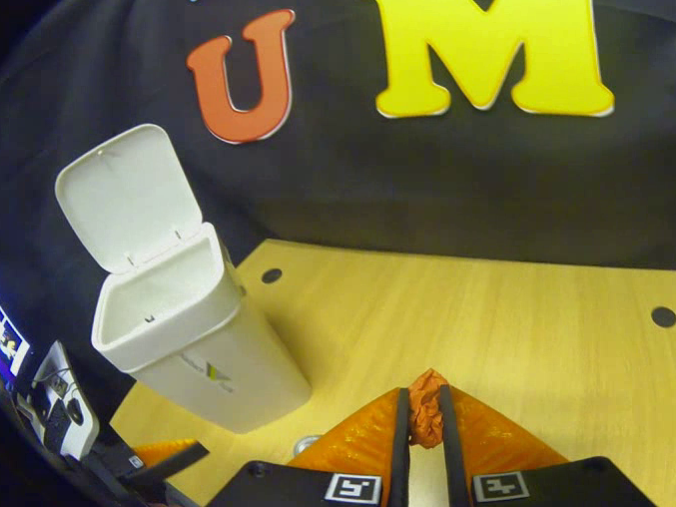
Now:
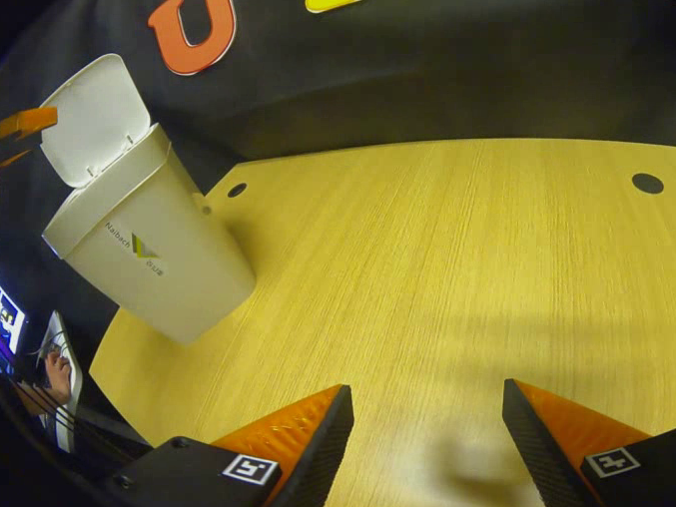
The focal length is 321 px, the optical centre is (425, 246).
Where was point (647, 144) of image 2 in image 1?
[666, 270]
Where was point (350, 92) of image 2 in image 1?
[406, 204]
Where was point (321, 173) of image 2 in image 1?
[364, 276]
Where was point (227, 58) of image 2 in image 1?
[276, 137]
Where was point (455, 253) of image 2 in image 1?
[504, 386]
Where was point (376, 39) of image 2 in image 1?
[445, 159]
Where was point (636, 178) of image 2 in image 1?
[654, 308]
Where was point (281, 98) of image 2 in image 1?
[331, 195]
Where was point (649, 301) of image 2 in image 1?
[651, 423]
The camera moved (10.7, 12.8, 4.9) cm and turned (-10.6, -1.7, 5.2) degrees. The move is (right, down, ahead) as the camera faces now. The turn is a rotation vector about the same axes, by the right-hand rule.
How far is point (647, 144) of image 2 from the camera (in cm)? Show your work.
In image 1: (666, 270)
Lens distortion: too large to triangulate
Depth by eye: about 48.6 cm
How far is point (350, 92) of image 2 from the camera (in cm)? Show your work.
In image 1: (406, 204)
Lens distortion: too large to triangulate
Depth by eye: about 51.7 cm
